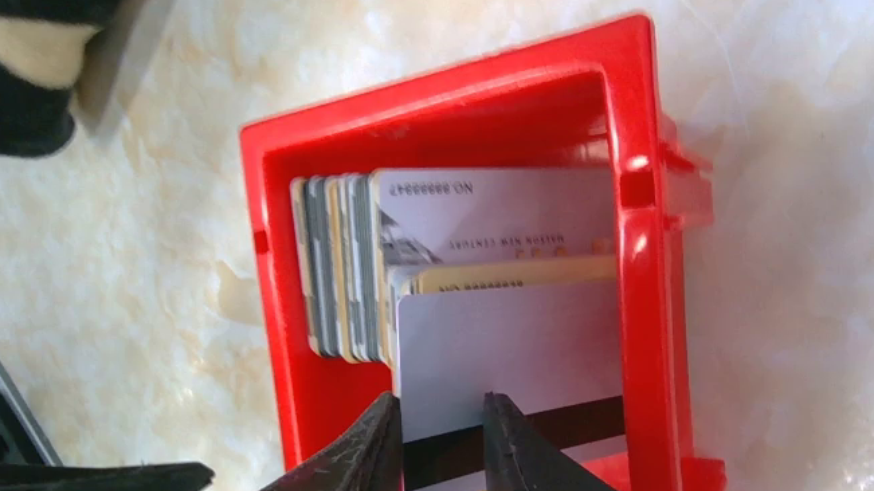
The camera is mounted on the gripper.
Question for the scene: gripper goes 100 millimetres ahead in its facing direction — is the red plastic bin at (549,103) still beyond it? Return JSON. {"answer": false}
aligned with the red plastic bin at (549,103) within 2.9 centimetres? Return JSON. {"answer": false}
